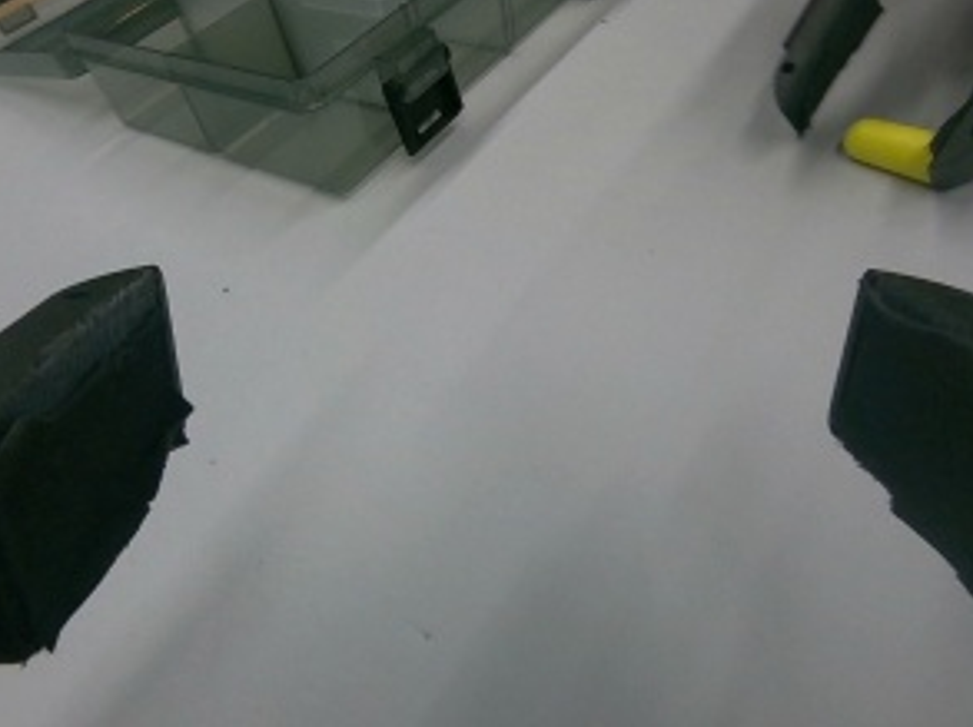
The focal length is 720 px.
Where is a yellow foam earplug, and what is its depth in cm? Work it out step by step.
Location: (884, 144)
Edges: (847, 130), (932, 159)
Apparent span = sqrt((932 - 847)^2 + (159 - 130)^2) = 90 px
True span ≈ 2.2 cm
Depth = focal length * true span / apparent span = 720 * 2.2 / 90 = 17.6 cm
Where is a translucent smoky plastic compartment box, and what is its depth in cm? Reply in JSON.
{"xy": [283, 48], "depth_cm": 26.0}
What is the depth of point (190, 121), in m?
0.252
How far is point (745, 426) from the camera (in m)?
0.148
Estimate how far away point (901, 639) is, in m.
0.116
